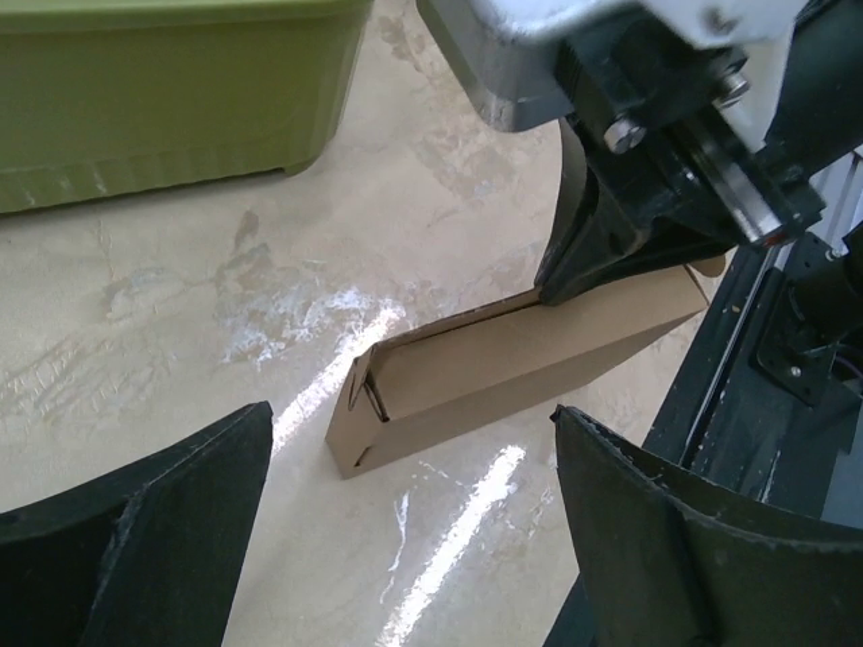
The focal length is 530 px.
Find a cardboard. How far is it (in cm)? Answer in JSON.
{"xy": [475, 367], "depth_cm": 23.3}
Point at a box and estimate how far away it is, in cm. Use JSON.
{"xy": [132, 95], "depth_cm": 26.5}
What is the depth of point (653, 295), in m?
0.27
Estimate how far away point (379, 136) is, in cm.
44.5
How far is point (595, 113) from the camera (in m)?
0.08
